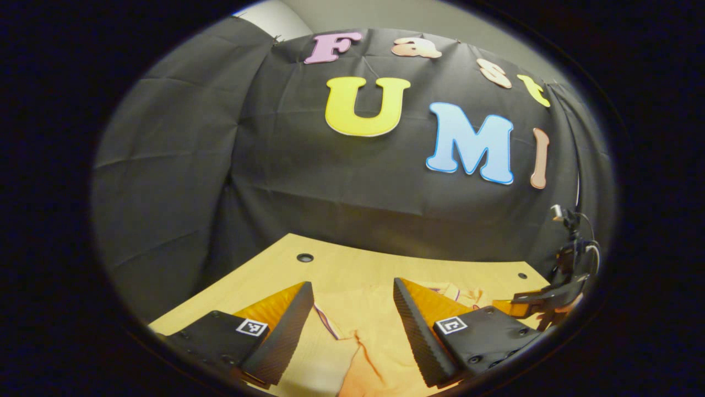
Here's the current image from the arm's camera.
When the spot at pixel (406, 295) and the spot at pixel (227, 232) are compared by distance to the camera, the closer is the spot at pixel (406, 295).
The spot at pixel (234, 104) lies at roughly 70 centimetres from the camera.
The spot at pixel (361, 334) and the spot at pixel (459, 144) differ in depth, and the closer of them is the spot at pixel (361, 334).
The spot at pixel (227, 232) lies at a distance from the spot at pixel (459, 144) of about 129 centimetres.
